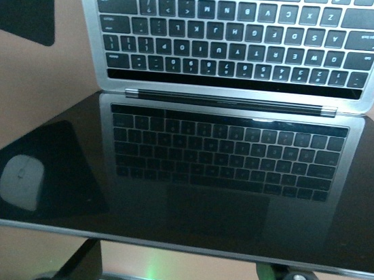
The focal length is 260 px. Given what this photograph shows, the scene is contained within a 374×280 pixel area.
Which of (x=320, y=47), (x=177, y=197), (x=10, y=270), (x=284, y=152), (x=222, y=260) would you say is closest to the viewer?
(x=177, y=197)

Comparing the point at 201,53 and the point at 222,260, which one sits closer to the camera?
the point at 201,53

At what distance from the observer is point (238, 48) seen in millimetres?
260

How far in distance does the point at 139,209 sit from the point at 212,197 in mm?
43

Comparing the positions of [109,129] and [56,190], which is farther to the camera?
[109,129]

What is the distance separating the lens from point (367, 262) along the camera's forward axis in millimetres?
111

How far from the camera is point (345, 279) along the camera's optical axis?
16.90 inches

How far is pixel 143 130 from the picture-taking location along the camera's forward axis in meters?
0.231

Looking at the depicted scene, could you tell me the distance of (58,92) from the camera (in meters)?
0.332

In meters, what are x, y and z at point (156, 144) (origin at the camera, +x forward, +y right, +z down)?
(0.211, -0.024, 0.003)

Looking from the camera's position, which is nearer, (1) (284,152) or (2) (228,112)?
(1) (284,152)

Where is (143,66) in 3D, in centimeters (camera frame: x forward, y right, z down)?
(28.8, -4.8, -7.9)

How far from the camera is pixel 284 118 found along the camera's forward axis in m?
0.261

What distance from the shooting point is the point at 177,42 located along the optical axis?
267mm

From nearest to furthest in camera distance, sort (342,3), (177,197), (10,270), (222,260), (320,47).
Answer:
(177,197), (342,3), (320,47), (222,260), (10,270)

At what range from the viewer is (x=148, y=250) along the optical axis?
0.480 meters

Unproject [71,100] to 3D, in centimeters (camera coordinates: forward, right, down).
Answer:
(33.4, -14.5, -5.0)

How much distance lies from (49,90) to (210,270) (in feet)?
1.321

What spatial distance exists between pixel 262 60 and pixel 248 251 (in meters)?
0.201

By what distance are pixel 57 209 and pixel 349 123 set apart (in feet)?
0.857

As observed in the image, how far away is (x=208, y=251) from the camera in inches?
4.72

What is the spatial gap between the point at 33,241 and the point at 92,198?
487 mm

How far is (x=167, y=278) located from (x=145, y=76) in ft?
1.367
